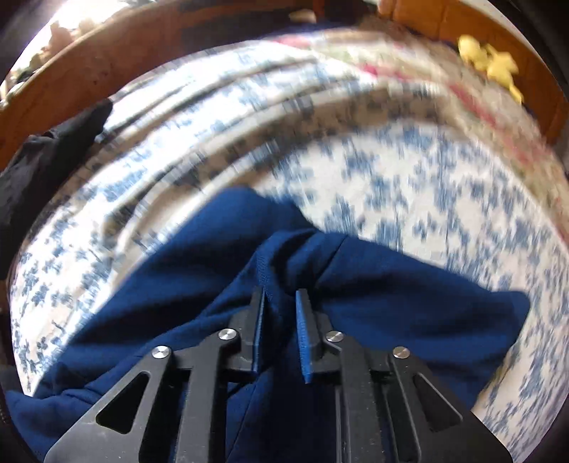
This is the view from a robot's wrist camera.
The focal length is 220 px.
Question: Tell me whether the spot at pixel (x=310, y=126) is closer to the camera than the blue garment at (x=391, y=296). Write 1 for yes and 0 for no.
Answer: 0

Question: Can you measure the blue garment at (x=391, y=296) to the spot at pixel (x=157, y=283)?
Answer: 5.7 inches.

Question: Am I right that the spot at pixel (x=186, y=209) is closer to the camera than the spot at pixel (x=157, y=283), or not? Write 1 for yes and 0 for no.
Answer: 0

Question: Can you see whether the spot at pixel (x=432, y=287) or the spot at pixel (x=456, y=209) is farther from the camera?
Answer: The spot at pixel (x=456, y=209).

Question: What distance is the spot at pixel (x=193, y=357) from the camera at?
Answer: 2.5 inches.

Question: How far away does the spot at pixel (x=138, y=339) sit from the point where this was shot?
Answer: 4.3 inches.

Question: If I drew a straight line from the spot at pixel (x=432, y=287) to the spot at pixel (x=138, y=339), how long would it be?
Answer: 7.6 inches.

